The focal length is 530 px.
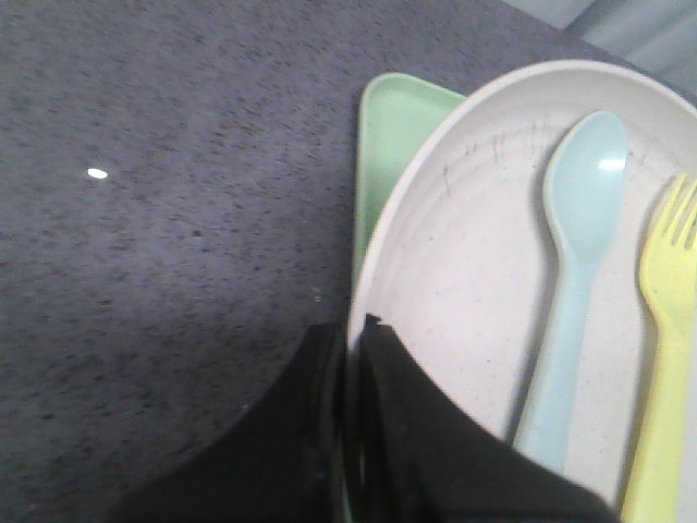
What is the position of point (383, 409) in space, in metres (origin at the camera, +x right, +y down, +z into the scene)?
(0.005, 0.026, 0.082)

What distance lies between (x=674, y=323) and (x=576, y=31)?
37.2 cm

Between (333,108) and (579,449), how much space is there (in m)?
0.21

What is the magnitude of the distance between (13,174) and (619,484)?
0.837 ft

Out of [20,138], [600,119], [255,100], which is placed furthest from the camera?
[255,100]

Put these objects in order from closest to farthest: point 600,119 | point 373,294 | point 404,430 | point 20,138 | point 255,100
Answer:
point 404,430 < point 373,294 < point 600,119 < point 20,138 < point 255,100

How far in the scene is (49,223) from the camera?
8.41 inches

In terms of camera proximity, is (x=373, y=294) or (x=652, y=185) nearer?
(x=373, y=294)

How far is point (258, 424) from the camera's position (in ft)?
0.25

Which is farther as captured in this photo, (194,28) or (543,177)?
(194,28)

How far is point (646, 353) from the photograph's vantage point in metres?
0.20

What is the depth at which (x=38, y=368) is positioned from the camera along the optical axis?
0.19 m

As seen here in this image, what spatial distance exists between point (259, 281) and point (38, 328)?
8.8cm

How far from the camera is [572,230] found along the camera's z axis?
19.0cm

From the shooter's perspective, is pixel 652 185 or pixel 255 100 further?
pixel 255 100

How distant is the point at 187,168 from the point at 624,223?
0.619ft

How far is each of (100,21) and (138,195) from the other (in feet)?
0.32

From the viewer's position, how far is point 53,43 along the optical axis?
248mm

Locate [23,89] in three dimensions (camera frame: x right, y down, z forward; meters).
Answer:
(-0.141, -0.064, 0.232)

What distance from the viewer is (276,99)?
0.966 feet

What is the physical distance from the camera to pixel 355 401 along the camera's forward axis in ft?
0.37

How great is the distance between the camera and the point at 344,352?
114 millimetres

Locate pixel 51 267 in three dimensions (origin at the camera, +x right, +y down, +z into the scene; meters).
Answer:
(-0.115, 0.012, 0.207)
